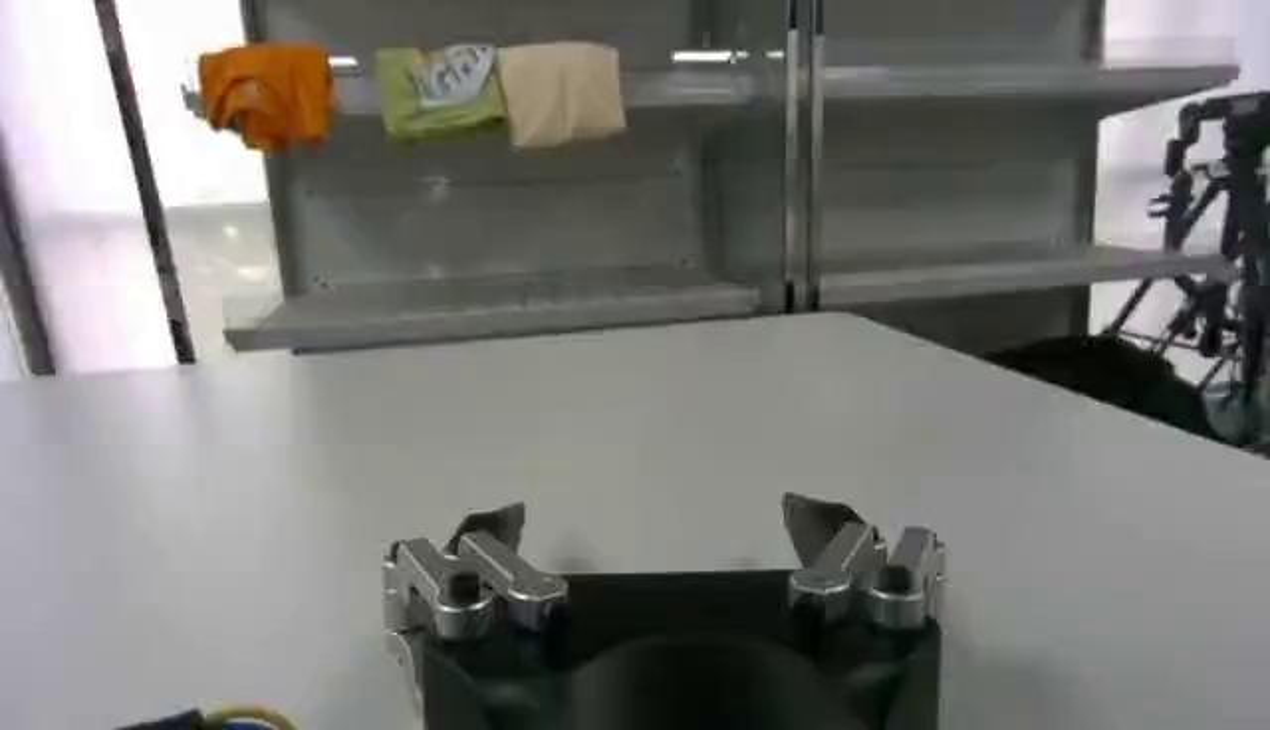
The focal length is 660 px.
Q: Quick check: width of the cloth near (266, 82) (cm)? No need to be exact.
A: 19
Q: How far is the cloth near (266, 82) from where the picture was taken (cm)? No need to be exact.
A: 98
